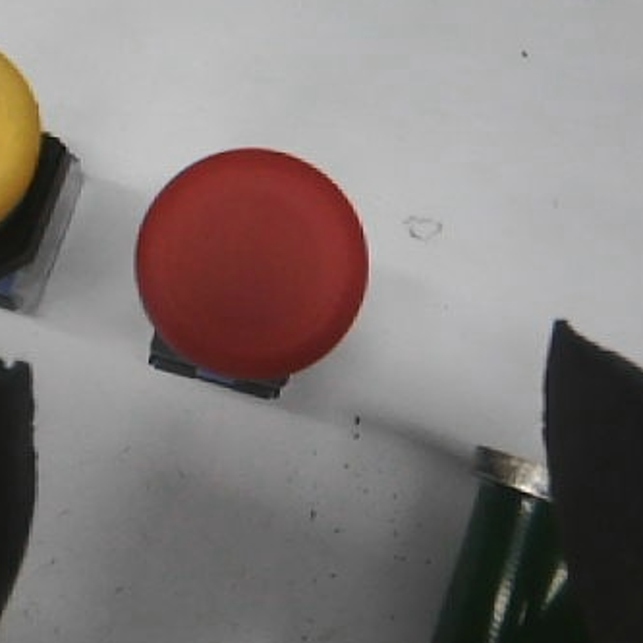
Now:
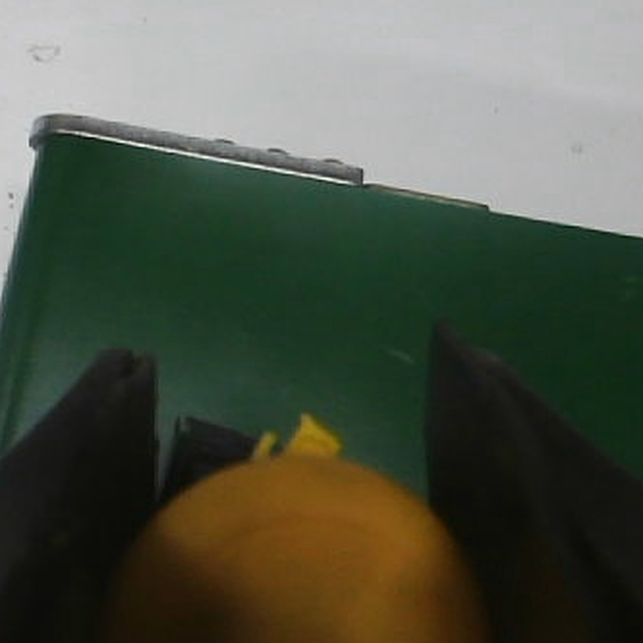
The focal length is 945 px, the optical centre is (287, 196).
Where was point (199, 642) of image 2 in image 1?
out of view
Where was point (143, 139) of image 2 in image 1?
out of view
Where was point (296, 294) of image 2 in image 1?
out of view
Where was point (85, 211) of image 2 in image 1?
[566, 640]
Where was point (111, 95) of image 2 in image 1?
[499, 307]
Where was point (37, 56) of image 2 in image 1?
[414, 236]
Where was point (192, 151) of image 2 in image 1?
out of view
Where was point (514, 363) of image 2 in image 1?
out of view
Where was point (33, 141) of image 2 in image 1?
[488, 489]
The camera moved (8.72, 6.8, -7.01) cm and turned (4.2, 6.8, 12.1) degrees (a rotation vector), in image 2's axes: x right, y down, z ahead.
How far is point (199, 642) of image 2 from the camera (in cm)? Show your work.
Match in image 1: out of view, so can't triangulate
Depth ≈ 9.4 cm
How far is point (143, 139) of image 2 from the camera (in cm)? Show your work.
Match in image 1: out of view, so can't triangulate
Depth ≈ 22.6 cm
